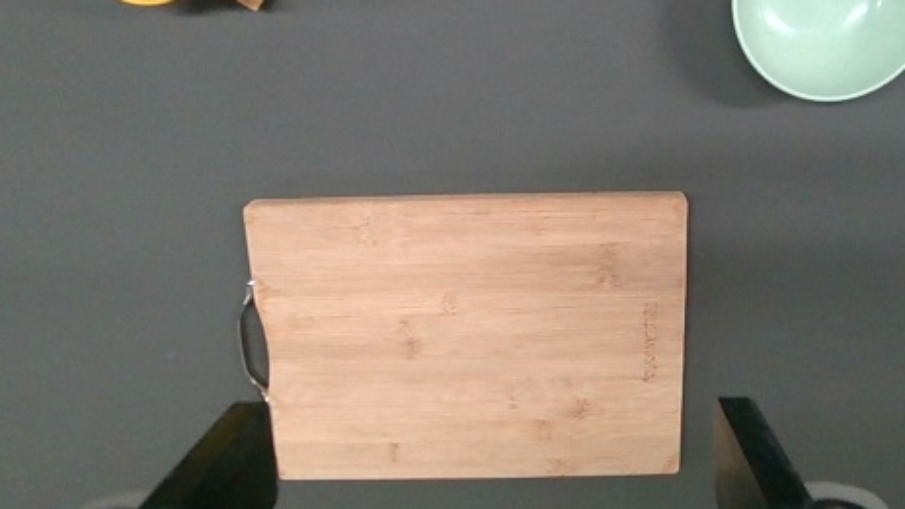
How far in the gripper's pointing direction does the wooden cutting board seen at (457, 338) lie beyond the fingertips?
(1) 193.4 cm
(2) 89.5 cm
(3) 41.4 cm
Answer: (3) 41.4 cm
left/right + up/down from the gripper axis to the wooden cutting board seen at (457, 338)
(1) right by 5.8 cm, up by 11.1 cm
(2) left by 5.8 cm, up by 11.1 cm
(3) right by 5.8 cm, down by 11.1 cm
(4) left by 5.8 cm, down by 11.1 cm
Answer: (4) left by 5.8 cm, down by 11.1 cm
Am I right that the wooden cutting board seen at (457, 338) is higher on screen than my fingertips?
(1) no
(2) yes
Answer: (2) yes
